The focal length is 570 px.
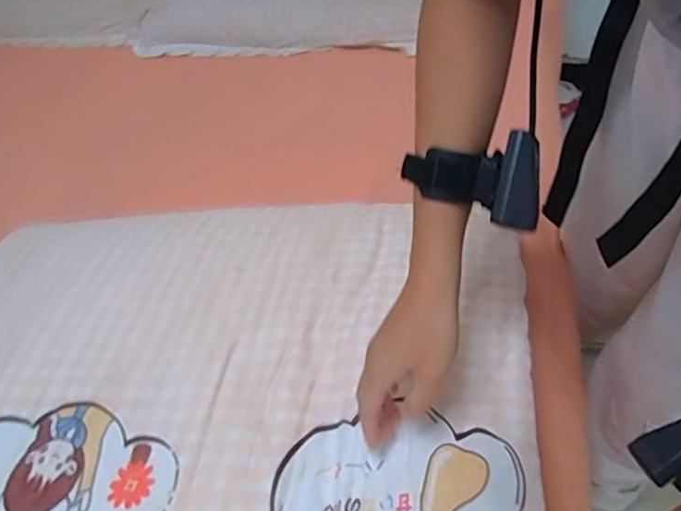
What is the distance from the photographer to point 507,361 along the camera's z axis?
0.523m

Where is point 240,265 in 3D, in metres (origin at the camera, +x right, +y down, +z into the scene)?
(-0.110, 0.010, 0.659)

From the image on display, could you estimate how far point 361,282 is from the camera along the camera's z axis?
60.9cm

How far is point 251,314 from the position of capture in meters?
0.605

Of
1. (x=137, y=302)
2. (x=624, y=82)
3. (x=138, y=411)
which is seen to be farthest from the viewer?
(x=137, y=302)

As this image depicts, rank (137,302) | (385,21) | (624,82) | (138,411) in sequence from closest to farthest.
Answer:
(624,82)
(138,411)
(137,302)
(385,21)

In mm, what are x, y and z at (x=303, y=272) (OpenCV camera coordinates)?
(-38, 17, 628)

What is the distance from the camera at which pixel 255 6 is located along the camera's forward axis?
1.221m

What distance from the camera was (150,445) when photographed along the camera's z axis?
52.6 centimetres

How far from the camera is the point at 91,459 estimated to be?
0.528 meters

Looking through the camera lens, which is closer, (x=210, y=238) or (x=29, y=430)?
(x=29, y=430)

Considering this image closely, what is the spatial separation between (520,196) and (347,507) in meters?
0.280

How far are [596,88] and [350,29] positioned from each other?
72.4 cm

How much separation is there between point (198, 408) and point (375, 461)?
0.561ft

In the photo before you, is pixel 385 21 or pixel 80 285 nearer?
pixel 80 285

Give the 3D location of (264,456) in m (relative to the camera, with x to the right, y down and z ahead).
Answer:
(-0.062, 0.170, 0.510)

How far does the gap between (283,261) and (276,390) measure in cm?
15.2

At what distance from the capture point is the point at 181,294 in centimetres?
64.1

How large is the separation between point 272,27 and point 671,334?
0.980 m

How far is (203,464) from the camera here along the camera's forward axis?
1.677 feet

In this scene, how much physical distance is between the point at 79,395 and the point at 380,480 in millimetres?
294

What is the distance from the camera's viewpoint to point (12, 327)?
642 mm

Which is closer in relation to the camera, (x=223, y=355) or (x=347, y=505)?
(x=347, y=505)
